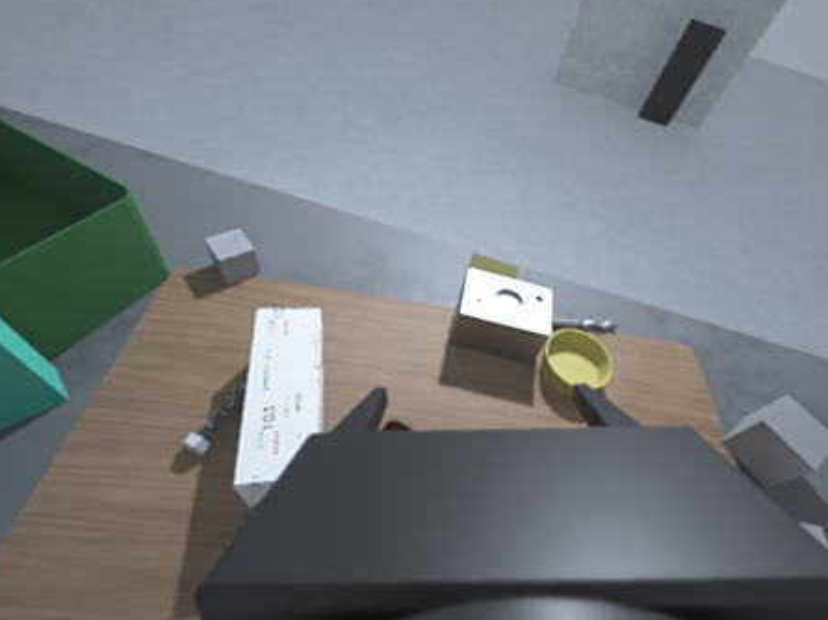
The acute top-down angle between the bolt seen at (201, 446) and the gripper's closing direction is 67 degrees.
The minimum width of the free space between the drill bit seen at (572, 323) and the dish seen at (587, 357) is 2cm.
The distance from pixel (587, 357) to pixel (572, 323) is 3cm.
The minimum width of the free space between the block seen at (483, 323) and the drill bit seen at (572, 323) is 1cm.
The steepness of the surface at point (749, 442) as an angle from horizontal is 90 degrees.
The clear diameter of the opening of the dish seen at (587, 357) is 5cm.
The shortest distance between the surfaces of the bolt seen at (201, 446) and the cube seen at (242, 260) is 10cm.
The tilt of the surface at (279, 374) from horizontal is 0 degrees.
